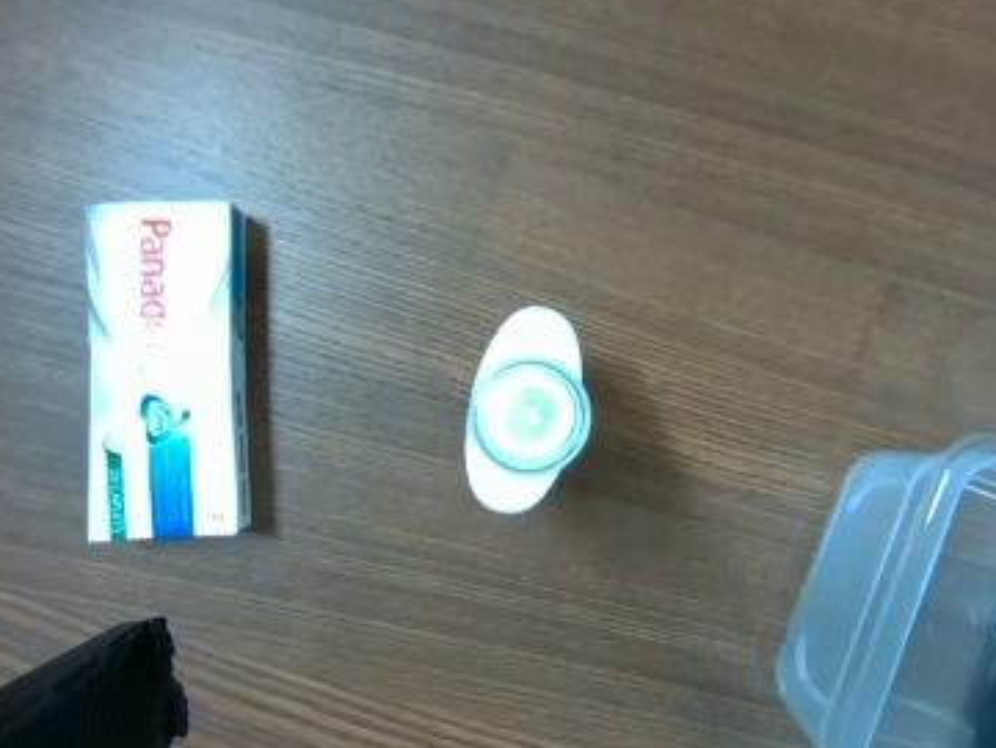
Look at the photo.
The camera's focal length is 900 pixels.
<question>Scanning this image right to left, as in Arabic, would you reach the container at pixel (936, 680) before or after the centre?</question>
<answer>before</answer>
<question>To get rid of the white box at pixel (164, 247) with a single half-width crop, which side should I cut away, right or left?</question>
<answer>left</answer>
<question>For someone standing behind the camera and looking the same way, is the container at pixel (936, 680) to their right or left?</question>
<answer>right</answer>
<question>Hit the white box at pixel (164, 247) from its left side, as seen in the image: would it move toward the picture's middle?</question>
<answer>yes</answer>
